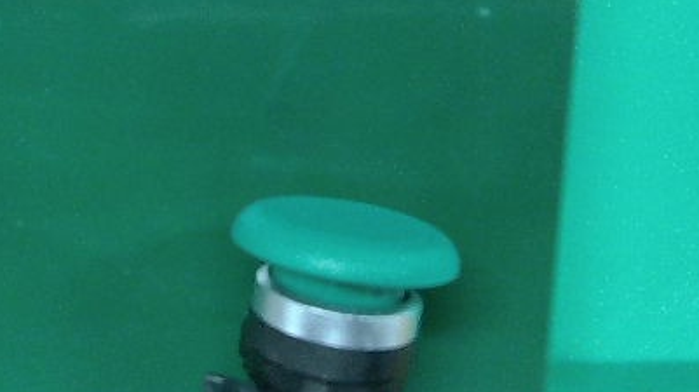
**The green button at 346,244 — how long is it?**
41 mm

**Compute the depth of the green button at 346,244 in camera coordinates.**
141 mm

